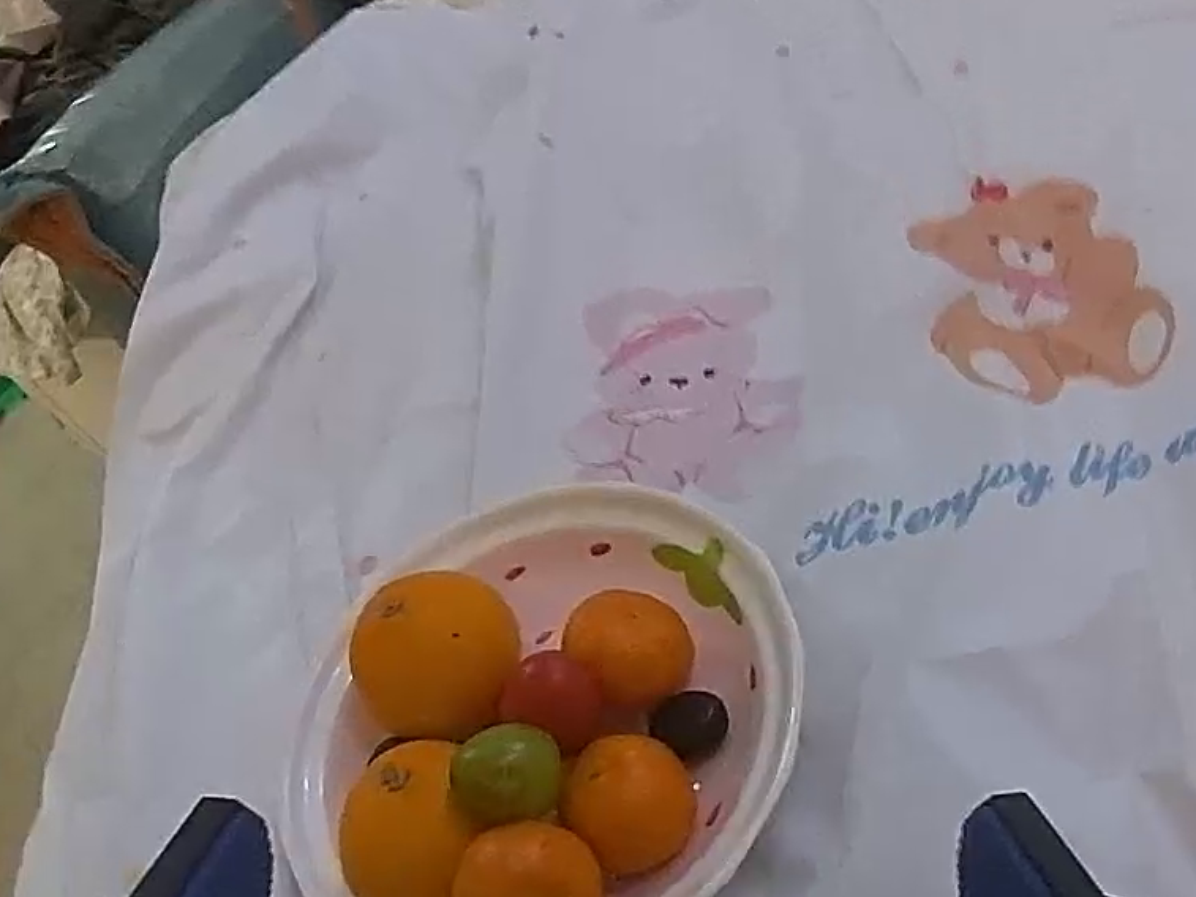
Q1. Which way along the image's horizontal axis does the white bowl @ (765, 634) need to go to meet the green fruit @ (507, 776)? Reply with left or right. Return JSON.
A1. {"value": "left"}

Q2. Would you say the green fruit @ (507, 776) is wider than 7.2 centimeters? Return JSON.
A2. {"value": false}

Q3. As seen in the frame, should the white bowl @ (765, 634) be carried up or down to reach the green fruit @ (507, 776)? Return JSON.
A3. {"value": "down"}

